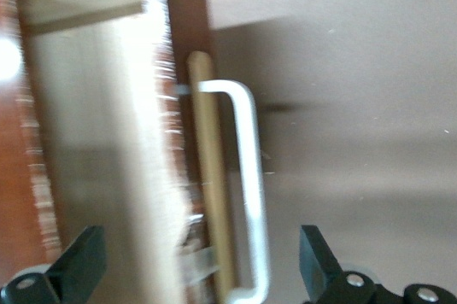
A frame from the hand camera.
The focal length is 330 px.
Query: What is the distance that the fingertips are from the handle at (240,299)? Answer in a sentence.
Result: The handle at (240,299) is 4.0 inches away.
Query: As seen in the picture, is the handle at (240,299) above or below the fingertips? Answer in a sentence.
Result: The handle at (240,299) appears below the fingertips in the picture.
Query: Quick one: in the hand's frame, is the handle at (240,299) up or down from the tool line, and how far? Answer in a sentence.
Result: Move 3.0 inches down.
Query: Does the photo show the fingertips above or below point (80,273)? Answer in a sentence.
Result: In the photo, the fingertips are above point (80,273).
